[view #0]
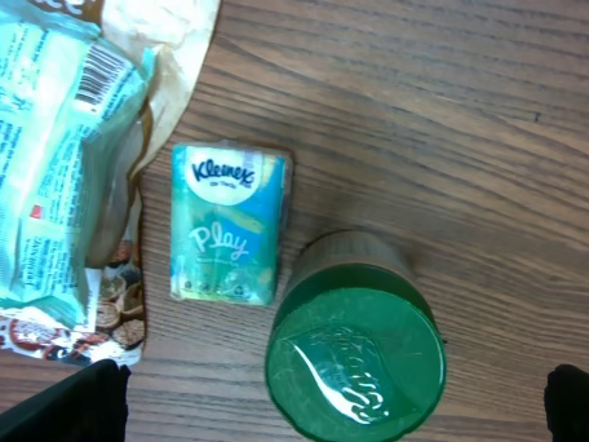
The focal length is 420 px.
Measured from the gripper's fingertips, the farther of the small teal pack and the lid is the small teal pack.
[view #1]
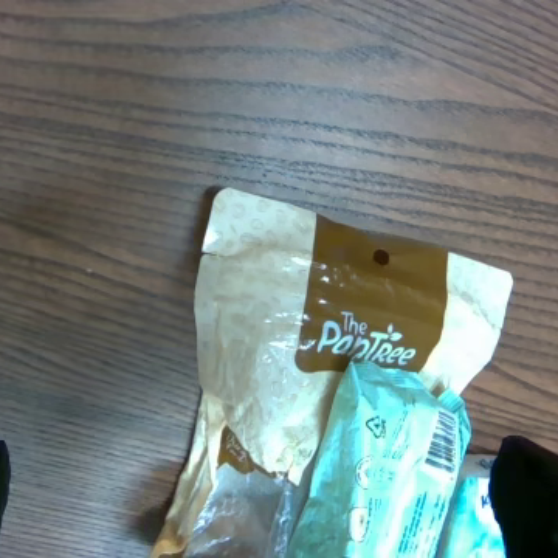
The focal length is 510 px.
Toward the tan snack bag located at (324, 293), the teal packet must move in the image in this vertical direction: up.
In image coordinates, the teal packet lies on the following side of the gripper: right.
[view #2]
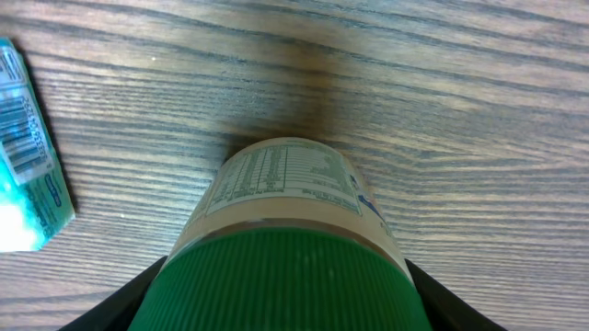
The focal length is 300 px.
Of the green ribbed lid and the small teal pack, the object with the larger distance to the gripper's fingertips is the small teal pack.
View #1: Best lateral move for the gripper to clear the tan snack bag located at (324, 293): left.
